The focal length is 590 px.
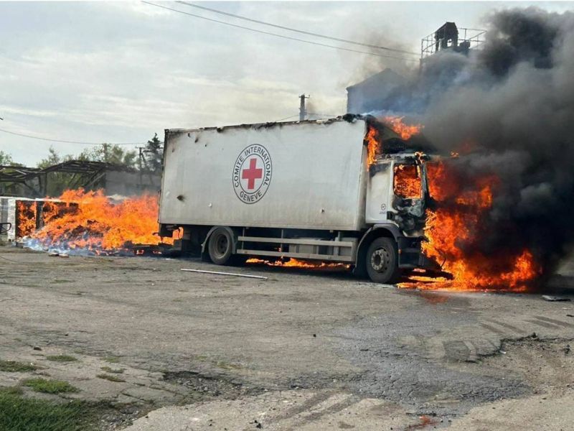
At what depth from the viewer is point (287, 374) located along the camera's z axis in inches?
208

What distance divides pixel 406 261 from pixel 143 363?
7.97 meters

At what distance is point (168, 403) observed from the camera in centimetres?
442

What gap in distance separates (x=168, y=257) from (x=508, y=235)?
11161mm

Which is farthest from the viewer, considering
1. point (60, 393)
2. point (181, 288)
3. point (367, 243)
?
point (367, 243)

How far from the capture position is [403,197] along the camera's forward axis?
41.8 ft

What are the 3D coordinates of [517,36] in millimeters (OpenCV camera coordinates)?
(5563, -4317, 14266)

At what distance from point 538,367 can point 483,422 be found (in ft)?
6.43

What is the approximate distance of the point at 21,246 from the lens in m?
21.4

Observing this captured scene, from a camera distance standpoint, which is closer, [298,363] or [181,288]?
[298,363]

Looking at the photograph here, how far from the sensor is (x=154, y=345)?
20.2 feet

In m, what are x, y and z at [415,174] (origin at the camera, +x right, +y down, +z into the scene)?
(2.76, -0.87, 12.70)

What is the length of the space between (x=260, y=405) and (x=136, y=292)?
6320 millimetres

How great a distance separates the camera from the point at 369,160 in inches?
534

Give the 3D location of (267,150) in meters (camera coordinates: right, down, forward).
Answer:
(-0.50, -1.72, 15.71)

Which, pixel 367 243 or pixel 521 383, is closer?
pixel 521 383

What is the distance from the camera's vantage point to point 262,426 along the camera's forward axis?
4082 mm

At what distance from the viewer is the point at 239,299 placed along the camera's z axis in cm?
978

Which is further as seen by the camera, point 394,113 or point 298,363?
point 394,113

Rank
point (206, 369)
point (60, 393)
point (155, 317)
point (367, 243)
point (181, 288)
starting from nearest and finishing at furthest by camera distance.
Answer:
1. point (60, 393)
2. point (206, 369)
3. point (155, 317)
4. point (181, 288)
5. point (367, 243)

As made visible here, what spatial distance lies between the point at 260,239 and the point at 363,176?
3.56 m

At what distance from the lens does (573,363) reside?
20.0 ft

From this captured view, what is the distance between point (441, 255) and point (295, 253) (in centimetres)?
392
